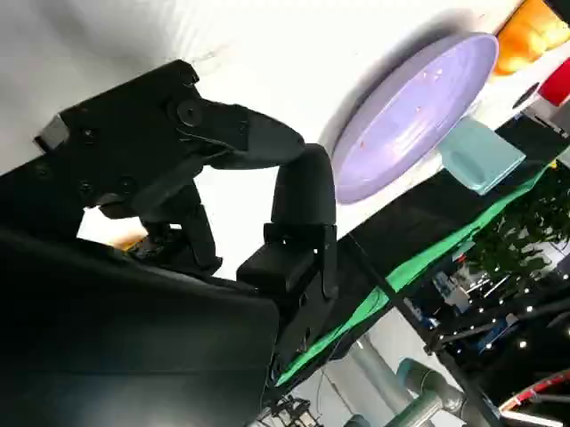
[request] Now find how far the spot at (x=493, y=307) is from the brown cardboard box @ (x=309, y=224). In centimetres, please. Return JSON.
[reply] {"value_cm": null}
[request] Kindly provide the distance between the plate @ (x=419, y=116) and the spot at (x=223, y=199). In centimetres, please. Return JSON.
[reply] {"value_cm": 23.0}
